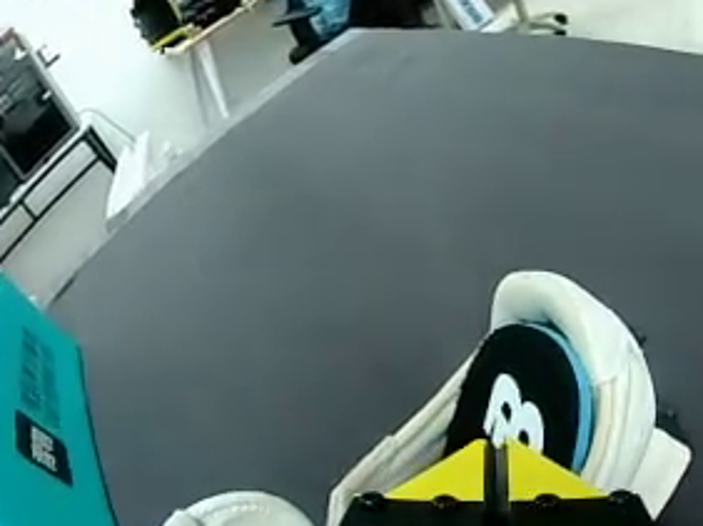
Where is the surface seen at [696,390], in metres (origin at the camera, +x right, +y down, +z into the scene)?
(0.166, 0.066, 0.213)

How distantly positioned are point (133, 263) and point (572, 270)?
556 millimetres

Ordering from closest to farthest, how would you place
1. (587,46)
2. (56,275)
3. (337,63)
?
(587,46)
(337,63)
(56,275)

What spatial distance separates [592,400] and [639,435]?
0.93 inches

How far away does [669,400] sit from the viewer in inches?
8.62

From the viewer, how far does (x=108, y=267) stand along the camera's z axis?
0.700m

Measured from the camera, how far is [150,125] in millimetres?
2751

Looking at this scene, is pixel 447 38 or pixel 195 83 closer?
pixel 447 38

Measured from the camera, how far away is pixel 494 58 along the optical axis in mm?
566

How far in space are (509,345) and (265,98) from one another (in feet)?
2.563

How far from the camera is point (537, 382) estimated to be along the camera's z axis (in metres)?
0.165

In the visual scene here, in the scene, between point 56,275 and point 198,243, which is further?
point 56,275

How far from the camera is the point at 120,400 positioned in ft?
1.524

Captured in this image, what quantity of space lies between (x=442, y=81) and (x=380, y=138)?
113 millimetres

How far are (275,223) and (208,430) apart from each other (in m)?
0.229

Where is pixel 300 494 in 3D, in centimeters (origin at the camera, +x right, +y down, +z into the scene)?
(-3.7, 13.8, 29.8)

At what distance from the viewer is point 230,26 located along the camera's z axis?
2.456 metres

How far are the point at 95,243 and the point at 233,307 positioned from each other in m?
0.470

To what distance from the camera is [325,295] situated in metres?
0.413

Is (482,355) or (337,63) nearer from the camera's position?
(482,355)

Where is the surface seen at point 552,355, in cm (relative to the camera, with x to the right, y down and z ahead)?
(6.4, 3.1, 16.0)

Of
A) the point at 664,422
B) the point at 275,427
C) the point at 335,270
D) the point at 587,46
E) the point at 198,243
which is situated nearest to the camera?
the point at 664,422

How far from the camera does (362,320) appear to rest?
37.3cm
